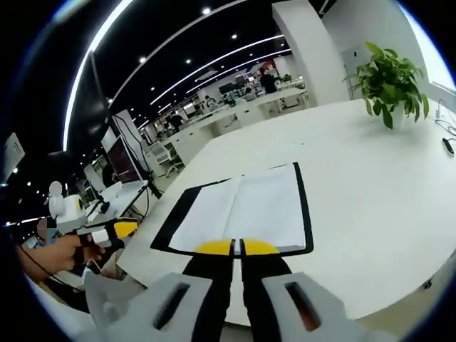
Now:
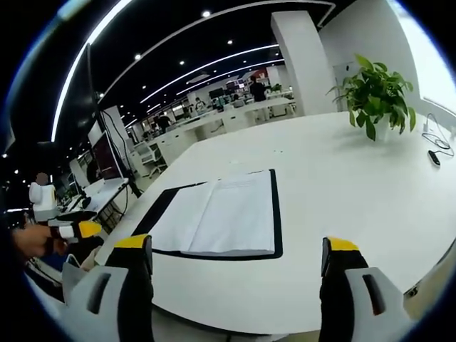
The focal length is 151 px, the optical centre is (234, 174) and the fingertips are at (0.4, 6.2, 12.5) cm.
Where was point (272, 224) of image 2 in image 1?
[301, 218]
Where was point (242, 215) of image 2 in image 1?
[271, 211]
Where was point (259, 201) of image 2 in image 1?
[287, 196]
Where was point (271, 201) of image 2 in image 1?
[298, 195]
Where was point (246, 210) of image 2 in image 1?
[275, 206]
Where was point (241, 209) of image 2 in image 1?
[270, 205]
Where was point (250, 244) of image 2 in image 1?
[281, 240]
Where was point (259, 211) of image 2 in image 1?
[288, 207]
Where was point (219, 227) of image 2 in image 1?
[248, 225]
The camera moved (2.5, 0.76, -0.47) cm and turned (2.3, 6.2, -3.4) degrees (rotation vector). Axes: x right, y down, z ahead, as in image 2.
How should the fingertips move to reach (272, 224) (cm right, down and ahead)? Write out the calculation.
Same point in image 1: (301, 218)
Lens distortion: small
Without the rotation = (301, 218) rotated by (-2.3, -6.2, 3.4) degrees = (280, 226)
Parallax in x = 280 - 272 = 8 px, too small to triangulate
Estimated depth ~ 29.6 cm
Right of the camera ~ 8.0 cm
Down from the camera ~ 10.3 cm
Offset = (right, down, depth) - fingertips = (8.0, 10.3, 29.6) - (0.4, 6.2, 12.5) = (7.6, 4.1, 17.1) cm
Between the fingers? no
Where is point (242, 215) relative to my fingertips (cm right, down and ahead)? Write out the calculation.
Same point in image 1: (271, 211)
Lens distortion: too large to triangulate
Estimated depth ~ 34.7 cm
Right of the camera ~ 2.0 cm
Down from the camera ~ 9.6 cm
Offset = (right, down, depth) - fingertips = (2.0, 9.6, 34.7) - (0.4, 6.2, 12.5) = (1.6, 3.4, 22.2) cm
Between the fingers? no
